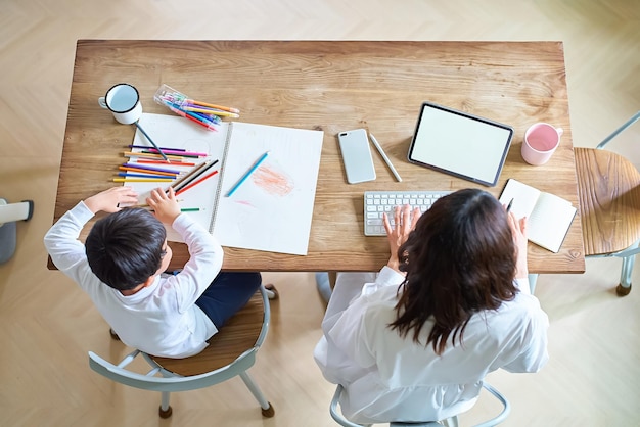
Operator: what is distance between the tablet with blank white screen at (x=460, y=144) and the yellow colored pencil at (x=142, y=180)
Robot: I get 0.82m.
Operator: What would a ruler say the tablet with blank white screen is, lengthwise?
Robot: Roughly 0.24m at its longest.
Operator: Need to know how long the colored pencil at (x=175, y=152) is before moving on.
Robot: Approximately 0.19m.
Operator: Please, the length of the open notebook at (x=260, y=195)?
Robot: It measures roughly 0.49m.
